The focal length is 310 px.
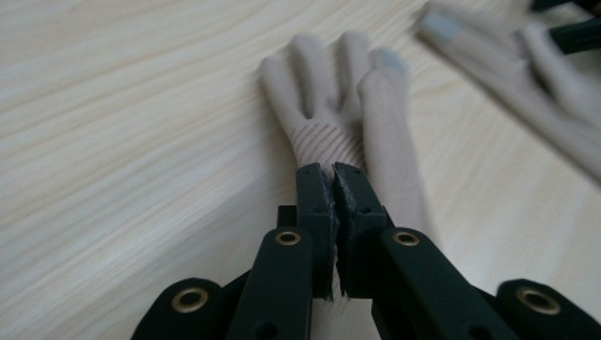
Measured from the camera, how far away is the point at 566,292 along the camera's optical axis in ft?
0.52

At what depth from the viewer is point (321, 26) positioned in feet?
0.71

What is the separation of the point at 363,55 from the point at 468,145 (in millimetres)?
88

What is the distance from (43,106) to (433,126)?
21.1cm

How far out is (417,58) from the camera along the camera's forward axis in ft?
0.74

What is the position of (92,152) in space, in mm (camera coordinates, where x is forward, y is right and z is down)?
(138, -94, -8)

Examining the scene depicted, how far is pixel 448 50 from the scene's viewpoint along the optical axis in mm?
231

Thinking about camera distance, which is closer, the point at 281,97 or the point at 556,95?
the point at 281,97

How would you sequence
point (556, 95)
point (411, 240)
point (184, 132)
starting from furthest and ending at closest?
point (556, 95), point (184, 132), point (411, 240)

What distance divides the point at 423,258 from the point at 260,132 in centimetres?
11.5

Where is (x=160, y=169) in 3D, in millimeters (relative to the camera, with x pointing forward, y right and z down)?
(141, -64, 0)

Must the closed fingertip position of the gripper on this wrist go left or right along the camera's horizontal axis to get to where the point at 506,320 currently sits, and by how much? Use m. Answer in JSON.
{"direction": "right", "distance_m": 0.027}

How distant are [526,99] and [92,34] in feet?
0.94

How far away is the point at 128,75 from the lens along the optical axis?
16.1 cm

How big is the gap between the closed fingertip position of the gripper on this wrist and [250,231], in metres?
0.04

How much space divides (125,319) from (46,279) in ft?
0.11

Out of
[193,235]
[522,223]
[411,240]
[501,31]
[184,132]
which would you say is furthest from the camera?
[501,31]

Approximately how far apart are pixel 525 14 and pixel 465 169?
0.23m

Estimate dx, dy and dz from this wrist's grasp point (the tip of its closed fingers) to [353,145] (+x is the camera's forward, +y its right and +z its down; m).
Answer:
(0.039, 0.017, -0.020)

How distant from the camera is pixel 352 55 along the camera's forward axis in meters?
0.19

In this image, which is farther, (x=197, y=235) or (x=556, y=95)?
(x=556, y=95)

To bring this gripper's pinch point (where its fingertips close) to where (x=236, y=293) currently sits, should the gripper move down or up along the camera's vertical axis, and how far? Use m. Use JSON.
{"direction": "down", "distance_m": 0.018}

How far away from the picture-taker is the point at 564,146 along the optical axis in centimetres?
21.4

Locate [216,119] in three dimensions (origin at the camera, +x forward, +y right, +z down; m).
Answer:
(0.160, -0.044, -0.026)

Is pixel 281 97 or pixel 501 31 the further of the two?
pixel 501 31

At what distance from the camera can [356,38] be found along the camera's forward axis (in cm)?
20.2

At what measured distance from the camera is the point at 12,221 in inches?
4.66
